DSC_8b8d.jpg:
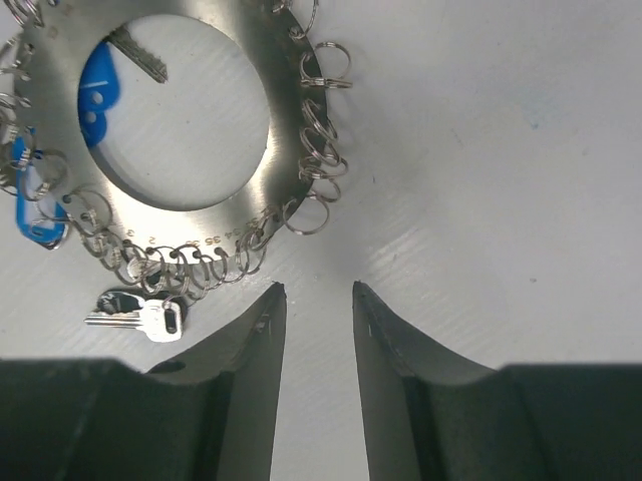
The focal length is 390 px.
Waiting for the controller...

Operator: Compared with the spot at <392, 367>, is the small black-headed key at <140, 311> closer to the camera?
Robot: No.
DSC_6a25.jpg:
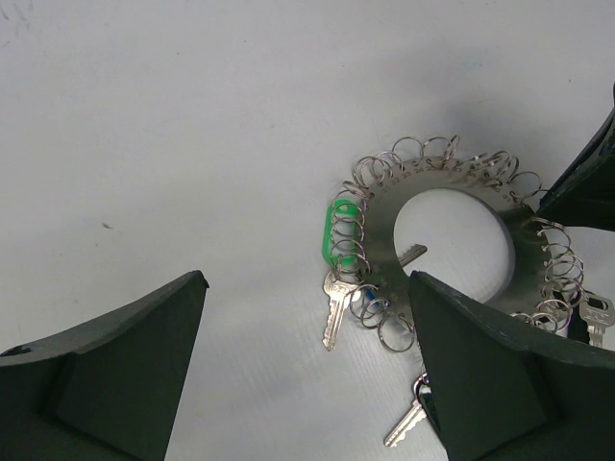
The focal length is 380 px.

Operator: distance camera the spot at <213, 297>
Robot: From where the picture was taken, the spot at <213, 297> is about 23.2 cm away.
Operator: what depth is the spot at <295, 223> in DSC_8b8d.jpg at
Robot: The depth of the spot at <295, 223> in DSC_8b8d.jpg is 19.8 cm.
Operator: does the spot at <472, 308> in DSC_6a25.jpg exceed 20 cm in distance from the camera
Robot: No.
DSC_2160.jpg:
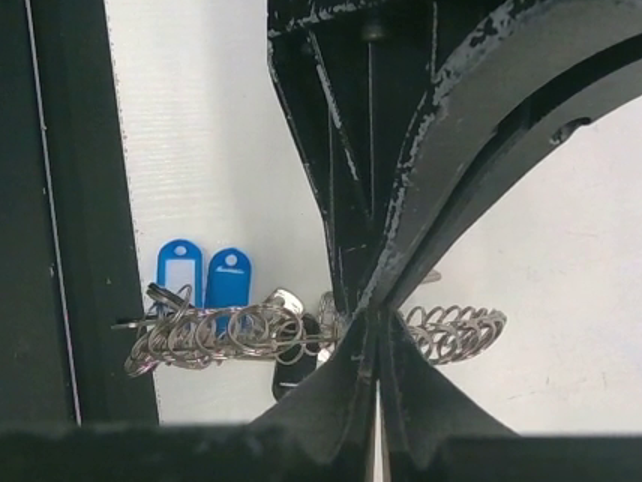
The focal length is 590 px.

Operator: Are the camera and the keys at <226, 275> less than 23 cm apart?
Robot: No.
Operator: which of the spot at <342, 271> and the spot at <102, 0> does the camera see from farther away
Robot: Seen from the camera, of the spot at <342, 271> and the spot at <102, 0> the further one is the spot at <102, 0>.
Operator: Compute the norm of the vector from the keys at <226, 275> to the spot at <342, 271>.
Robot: From the keys at <226, 275> to the spot at <342, 271> it is 16.2 cm.
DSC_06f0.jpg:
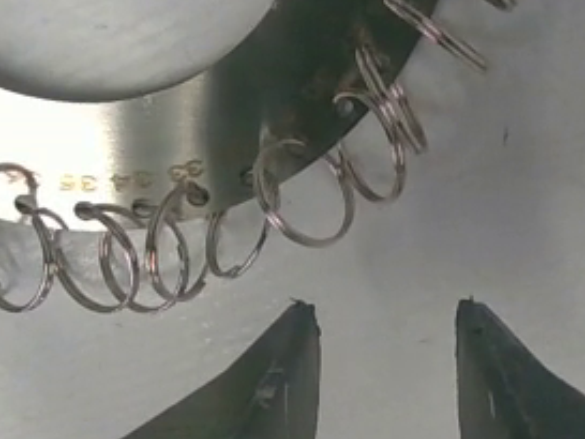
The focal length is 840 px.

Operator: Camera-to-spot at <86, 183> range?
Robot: The distance from the camera to the spot at <86, 183> comes out to 17.4 cm.
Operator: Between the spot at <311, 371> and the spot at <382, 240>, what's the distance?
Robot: Going straight from the spot at <311, 371> to the spot at <382, 240> covers 5.3 cm.
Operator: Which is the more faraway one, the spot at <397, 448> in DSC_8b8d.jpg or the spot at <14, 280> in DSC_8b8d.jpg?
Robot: Of the spot at <397, 448> in DSC_8b8d.jpg and the spot at <14, 280> in DSC_8b8d.jpg, the camera is farther from the spot at <14, 280> in DSC_8b8d.jpg.
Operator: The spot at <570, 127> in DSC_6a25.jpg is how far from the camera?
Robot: The distance between the lens and the spot at <570, 127> in DSC_6a25.jpg is 29.9 cm.
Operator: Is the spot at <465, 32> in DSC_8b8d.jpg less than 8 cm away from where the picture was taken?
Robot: No.
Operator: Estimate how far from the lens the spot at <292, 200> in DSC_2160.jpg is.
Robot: Along the camera's viewing axis, the spot at <292, 200> in DSC_2160.jpg is 33.1 cm out.
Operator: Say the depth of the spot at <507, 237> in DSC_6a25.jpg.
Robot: Relative to the camera, the spot at <507, 237> in DSC_6a25.jpg sits at a depth of 26.2 cm.
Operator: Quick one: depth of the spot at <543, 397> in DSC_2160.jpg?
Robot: The distance between the lens and the spot at <543, 397> in DSC_2160.jpg is 34.6 cm.
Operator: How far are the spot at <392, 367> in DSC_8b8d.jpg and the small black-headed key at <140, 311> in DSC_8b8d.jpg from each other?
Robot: The segment joining the spot at <392, 367> in DSC_8b8d.jpg and the small black-headed key at <140, 311> in DSC_8b8d.jpg has a length of 17.6 cm.
